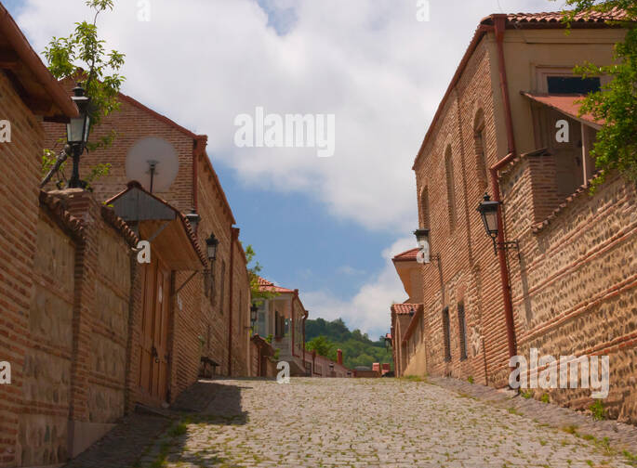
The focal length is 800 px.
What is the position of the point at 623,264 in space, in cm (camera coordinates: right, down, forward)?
(401, 38, 1074)

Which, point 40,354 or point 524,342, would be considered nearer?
point 40,354

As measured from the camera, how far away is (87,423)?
9.26 meters

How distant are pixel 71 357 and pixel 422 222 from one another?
55.1 ft

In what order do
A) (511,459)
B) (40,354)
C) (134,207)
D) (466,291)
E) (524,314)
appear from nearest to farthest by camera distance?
(40,354) < (511,459) < (134,207) < (524,314) < (466,291)

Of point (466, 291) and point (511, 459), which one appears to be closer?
point (511, 459)

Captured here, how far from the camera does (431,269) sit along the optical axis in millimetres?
22936

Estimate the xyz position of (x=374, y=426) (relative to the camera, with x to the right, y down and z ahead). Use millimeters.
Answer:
(795, 2773, 11822)

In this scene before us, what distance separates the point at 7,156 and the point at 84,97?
109 inches

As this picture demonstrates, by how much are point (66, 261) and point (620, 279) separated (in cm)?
711

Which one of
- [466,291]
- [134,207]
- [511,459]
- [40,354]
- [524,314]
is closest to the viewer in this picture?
[40,354]

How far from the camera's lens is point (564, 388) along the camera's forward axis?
1287cm

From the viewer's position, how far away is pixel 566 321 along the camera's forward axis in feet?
42.2

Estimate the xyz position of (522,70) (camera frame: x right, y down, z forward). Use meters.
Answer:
(4.21, -3.41, 16.50)

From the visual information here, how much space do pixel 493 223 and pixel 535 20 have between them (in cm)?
440

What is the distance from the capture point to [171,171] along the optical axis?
19070mm

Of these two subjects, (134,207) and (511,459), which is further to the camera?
(134,207)

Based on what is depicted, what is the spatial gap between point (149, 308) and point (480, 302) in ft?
25.0

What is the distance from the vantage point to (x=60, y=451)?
8364 millimetres

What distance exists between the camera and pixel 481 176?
17.5 meters

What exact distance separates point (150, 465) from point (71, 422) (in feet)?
3.23

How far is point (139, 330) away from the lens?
12325mm

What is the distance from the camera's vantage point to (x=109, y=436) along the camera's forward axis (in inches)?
394
